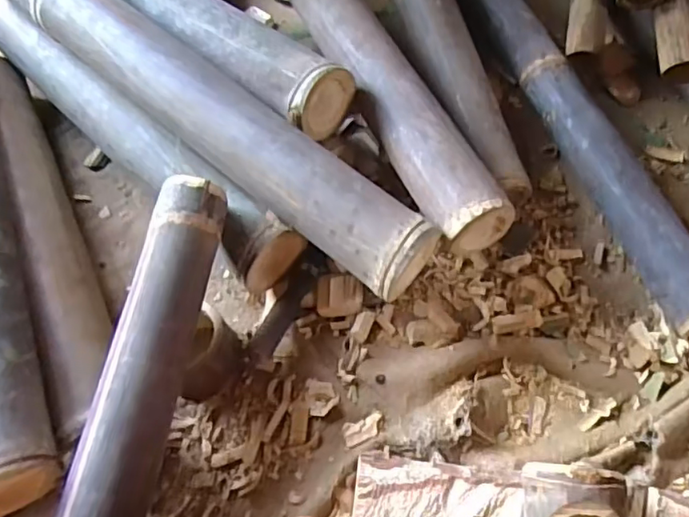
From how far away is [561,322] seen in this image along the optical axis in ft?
1.873

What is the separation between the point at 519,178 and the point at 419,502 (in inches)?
12.74

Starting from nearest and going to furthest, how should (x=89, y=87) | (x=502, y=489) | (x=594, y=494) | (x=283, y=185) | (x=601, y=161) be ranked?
(x=594, y=494) → (x=502, y=489) → (x=283, y=185) → (x=601, y=161) → (x=89, y=87)

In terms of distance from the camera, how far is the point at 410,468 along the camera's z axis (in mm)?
483

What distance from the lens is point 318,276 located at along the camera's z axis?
0.619 meters

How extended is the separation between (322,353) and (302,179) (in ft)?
0.591

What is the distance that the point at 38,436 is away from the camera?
0.478m

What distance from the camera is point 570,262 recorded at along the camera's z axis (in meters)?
0.603

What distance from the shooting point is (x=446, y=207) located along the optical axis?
525mm

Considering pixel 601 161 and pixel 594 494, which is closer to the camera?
pixel 594 494

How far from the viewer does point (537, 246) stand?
615mm

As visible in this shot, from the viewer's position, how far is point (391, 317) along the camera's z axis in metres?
0.602

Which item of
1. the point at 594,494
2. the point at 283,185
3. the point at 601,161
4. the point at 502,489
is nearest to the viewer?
the point at 594,494

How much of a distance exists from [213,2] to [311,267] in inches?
12.11

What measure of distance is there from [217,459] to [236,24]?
426mm

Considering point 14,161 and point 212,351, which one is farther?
point 14,161

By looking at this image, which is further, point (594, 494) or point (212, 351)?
point (212, 351)

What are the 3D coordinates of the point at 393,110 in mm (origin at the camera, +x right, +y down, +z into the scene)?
(49, -147, 574)

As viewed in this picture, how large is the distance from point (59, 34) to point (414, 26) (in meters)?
0.390

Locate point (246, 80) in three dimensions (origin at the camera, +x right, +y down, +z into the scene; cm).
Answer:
(-9.8, -17.9, 59.0)

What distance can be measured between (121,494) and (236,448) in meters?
0.119

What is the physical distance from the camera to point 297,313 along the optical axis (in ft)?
1.984

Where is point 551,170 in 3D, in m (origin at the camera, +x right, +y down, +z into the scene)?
(0.243, -0.102, 0.663)
